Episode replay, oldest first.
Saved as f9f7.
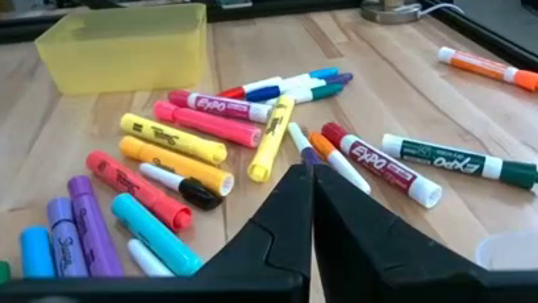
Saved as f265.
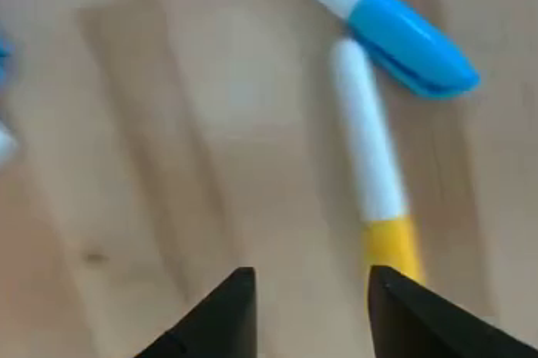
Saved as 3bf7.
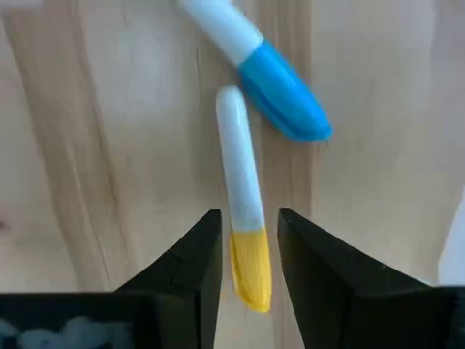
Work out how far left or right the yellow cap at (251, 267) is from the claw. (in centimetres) 0.1 cm left
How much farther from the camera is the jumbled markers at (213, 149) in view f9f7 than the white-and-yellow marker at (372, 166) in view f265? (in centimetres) 22.1 cm
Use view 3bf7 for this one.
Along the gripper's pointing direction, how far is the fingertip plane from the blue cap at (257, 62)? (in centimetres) 1.1 cm
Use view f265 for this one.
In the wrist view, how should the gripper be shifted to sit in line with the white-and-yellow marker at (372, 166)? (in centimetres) 1.8 cm right, 1.6 cm up
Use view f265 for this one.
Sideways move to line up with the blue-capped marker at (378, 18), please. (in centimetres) 1.7 cm right
